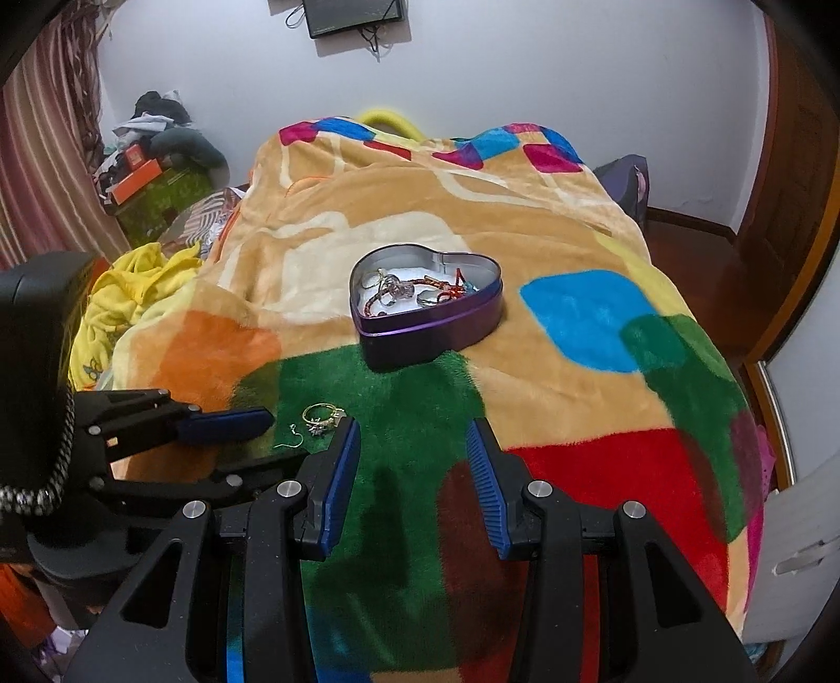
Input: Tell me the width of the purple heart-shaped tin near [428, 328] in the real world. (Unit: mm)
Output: That'd be about 91 mm.
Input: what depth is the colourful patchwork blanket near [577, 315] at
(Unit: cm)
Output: About 19.7 cm from the camera.
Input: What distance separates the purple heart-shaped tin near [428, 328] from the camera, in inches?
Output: It's about 6.9 in away.
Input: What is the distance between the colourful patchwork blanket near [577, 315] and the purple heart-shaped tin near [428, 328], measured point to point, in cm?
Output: About 10.6 cm.
